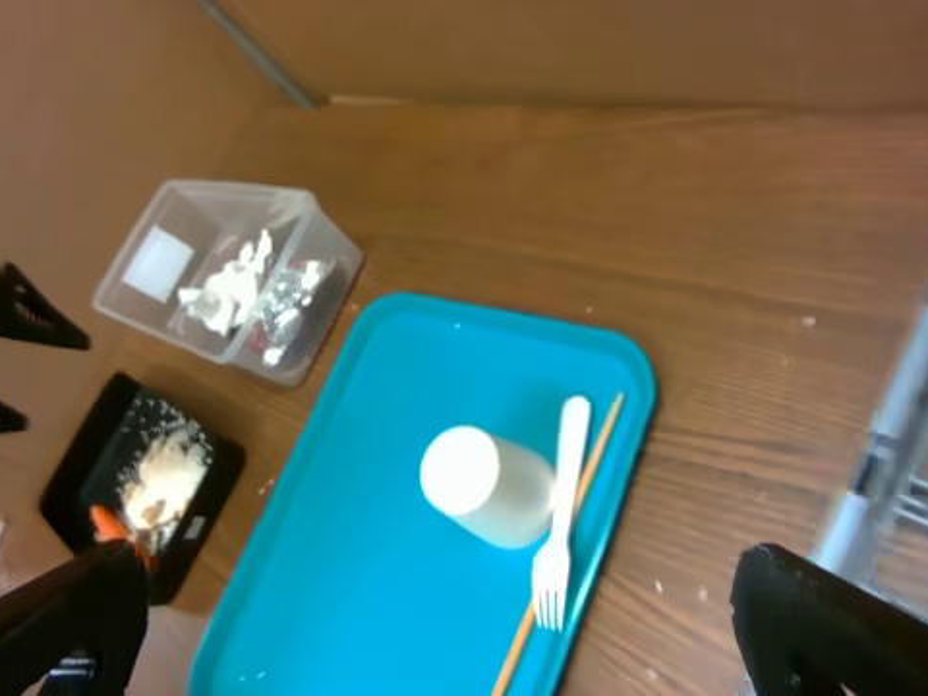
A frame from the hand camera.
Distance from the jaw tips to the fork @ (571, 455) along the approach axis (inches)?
around 11.6 inches

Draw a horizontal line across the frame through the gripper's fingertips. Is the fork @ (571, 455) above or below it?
above

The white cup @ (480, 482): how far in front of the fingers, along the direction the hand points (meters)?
around 0.245 meters

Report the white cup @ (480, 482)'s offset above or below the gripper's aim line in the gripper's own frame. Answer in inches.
6.5 inches down

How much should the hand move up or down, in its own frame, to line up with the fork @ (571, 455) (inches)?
7.1 inches down

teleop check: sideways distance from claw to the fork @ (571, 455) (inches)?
3.5 inches to the right

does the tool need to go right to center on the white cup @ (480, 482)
yes

